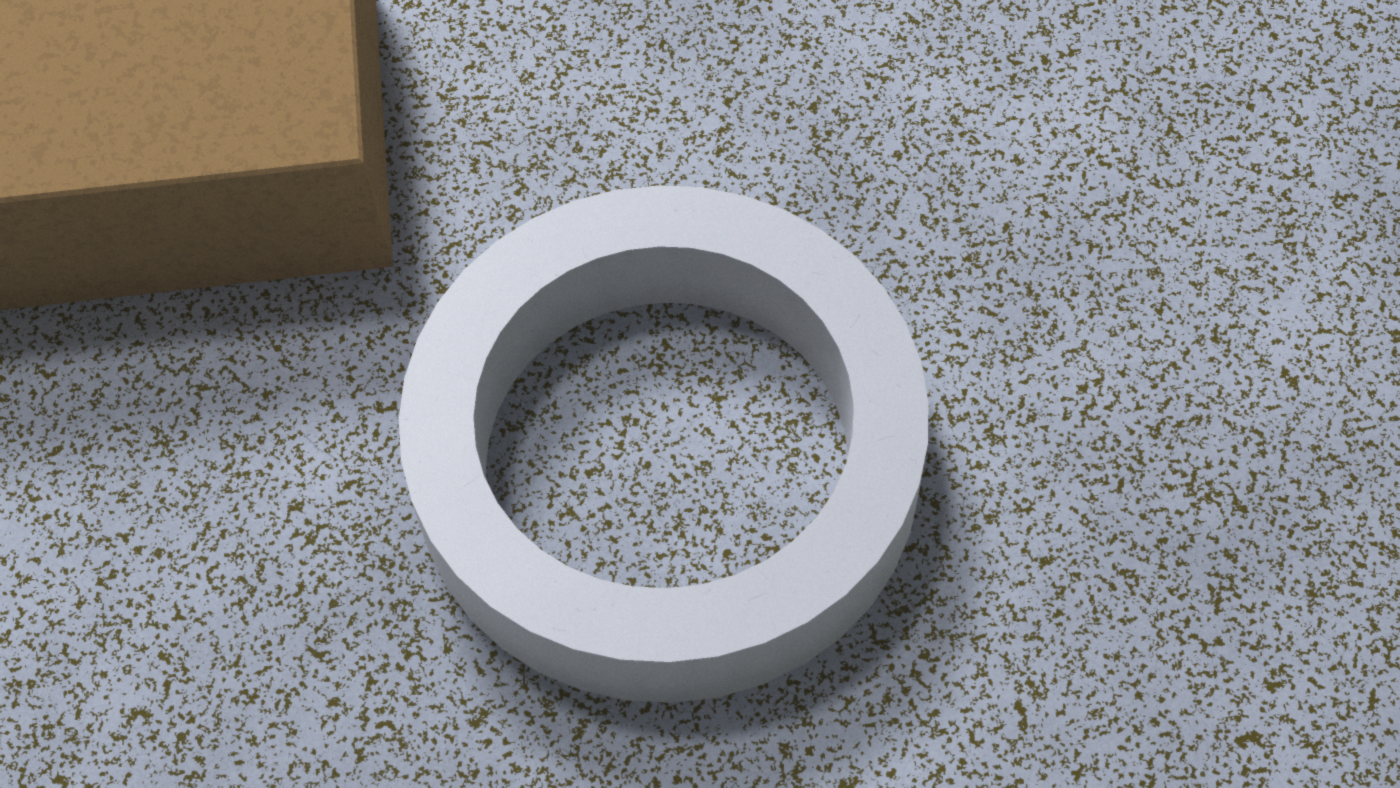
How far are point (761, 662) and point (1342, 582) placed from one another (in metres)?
0.121

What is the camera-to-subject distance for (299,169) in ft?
1.426

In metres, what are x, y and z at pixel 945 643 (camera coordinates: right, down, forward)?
(0.049, 0.050, 0.432)

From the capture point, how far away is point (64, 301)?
46.9cm

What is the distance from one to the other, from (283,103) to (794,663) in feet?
0.506

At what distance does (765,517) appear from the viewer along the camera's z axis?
445 mm

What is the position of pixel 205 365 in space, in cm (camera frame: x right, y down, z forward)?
(-10.6, -0.6, 46.3)

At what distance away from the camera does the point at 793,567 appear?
1.359 feet

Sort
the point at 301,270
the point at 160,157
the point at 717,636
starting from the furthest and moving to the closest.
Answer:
the point at 301,270 > the point at 160,157 > the point at 717,636

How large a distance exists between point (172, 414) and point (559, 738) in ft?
0.364

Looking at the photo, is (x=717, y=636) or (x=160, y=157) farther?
(x=160, y=157)

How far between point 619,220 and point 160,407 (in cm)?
10.6

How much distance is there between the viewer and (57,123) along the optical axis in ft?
1.443

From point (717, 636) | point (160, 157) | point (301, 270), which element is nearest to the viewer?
point (717, 636)

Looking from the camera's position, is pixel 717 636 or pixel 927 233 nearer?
pixel 717 636

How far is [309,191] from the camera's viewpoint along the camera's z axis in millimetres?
442

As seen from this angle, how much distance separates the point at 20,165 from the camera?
0.435 m

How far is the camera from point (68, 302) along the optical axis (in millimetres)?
470

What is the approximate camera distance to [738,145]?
0.486 metres

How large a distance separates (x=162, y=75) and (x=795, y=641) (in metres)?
0.175

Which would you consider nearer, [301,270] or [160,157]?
[160,157]

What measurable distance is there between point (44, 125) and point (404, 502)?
10.6cm

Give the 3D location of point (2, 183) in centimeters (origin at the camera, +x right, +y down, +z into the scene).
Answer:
(-14.1, -4.2, 43.4)
